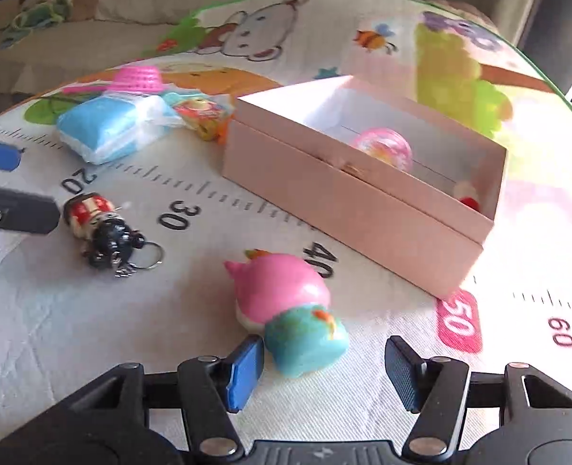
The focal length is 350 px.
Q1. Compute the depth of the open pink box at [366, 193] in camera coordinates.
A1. 21.7 cm

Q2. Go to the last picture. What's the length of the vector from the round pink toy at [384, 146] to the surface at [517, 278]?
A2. 16.3 cm

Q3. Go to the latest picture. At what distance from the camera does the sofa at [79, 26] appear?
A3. 119.3 cm

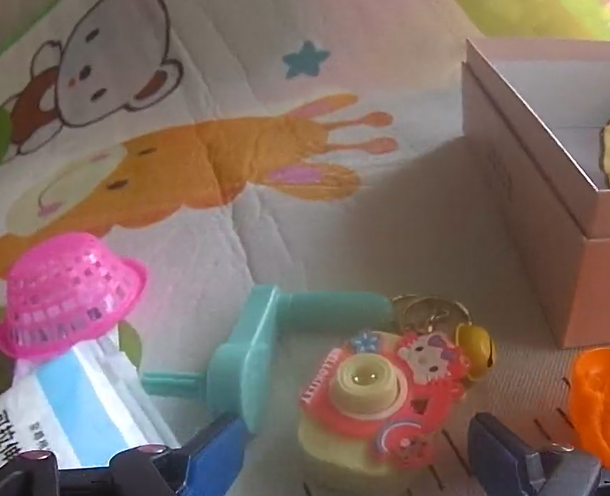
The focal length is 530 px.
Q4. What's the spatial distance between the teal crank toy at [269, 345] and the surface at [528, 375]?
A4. 9.8 cm

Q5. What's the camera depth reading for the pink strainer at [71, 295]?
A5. 21.4 cm

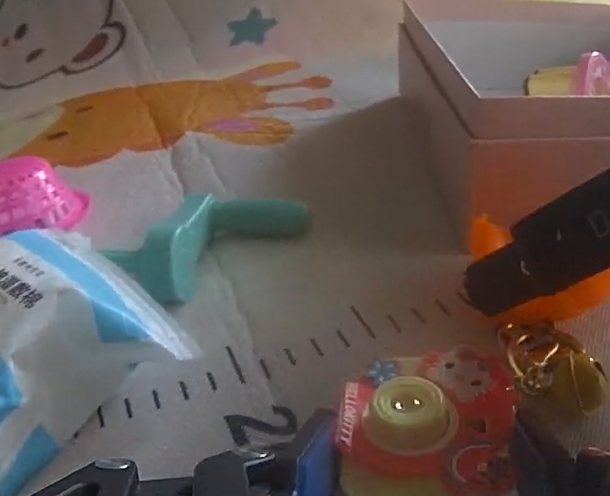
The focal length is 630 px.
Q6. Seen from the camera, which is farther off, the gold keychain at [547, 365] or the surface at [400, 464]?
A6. The gold keychain at [547, 365]

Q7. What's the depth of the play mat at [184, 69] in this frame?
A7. 54.5 cm

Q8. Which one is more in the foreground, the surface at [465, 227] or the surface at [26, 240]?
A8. The surface at [26, 240]

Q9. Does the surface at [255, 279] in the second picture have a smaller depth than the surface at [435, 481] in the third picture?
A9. Nope

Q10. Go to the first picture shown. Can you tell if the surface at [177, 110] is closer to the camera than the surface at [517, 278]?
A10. Nope

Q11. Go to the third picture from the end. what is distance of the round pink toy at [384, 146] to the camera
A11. 29.0 cm

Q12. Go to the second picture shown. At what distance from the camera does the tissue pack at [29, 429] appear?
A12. 13.0 cm

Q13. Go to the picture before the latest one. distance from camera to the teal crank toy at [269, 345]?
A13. 19.7 cm

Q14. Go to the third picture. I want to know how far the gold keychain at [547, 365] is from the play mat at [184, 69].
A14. 44.7 cm

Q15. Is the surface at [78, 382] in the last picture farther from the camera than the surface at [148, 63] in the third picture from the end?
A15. Nope

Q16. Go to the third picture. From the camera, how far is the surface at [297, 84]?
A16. 46.2 cm

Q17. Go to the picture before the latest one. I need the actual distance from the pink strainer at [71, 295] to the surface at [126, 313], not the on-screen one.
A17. 2.7 cm

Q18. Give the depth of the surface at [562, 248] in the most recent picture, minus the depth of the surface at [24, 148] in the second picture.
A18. -42.0 cm

